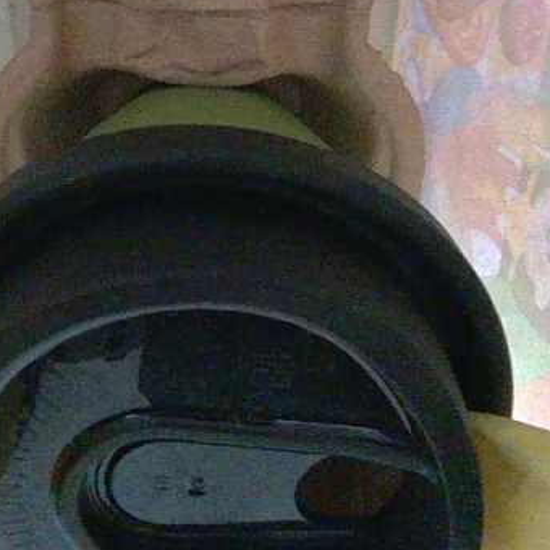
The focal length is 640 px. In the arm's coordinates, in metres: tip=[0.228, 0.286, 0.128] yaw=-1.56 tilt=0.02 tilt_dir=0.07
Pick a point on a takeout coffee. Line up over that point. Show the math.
Takeout coffee: pixel (207, 392)
Spot straight below the gripper: (196, 440)
Gap right in the image ≈ 0.001 m
Gap up in the image ≈ 0.020 m
Image right, in the arm's axes = (cos(yaw), sin(yaw)) = (cos(-1.56), sin(-1.56)) = (0.011, -1.000)
Image up, in the arm's axes = (-sin(yaw), cos(yaw)) = (1.000, 0.011)
Move = gap right × image right + gap up × image up = 0.001 × (0.011, -1.000) + 0.020 × (1.000, 0.011) = (0.020, -0.001) m
Target = tip + move = (0.228, 0.286) + (0.020, -0.001) = (0.248, 0.285) m
Distance to move = √(0.020² + (-0.001)²) = 0.02002 m
Lined up to begin with (within 0.02 m)? 0.02002 ≥ 0.02, so no
